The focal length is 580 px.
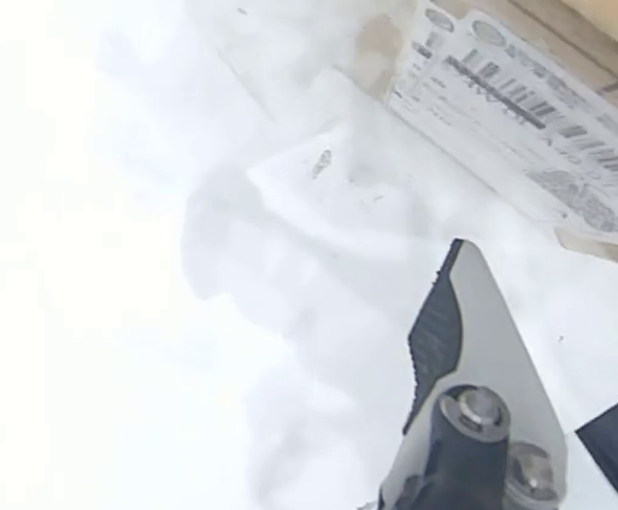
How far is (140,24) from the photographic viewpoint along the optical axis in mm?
249

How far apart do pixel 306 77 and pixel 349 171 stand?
4.4cm

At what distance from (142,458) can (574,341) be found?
19.4 centimetres

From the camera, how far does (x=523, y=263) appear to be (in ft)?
0.851

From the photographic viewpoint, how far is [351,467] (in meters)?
0.271

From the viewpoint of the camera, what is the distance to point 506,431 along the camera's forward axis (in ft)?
0.308

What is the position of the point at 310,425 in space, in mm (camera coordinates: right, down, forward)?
(0, 75, 269)

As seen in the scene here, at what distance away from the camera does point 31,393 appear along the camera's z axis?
27.1cm

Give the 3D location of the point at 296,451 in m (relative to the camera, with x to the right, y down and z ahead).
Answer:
(-0.006, 0.088, 0.271)

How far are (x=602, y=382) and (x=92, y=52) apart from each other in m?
0.259

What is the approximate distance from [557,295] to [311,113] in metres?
0.123

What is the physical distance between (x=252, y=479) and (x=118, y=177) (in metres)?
0.153

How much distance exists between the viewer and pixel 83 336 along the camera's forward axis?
0.876ft

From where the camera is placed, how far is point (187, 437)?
271 mm

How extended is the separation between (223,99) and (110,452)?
0.178m

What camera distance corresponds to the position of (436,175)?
256 mm

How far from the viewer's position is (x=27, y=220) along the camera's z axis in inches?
10.26

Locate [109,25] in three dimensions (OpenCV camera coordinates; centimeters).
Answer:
(-9.0, -10.6, 24.9)
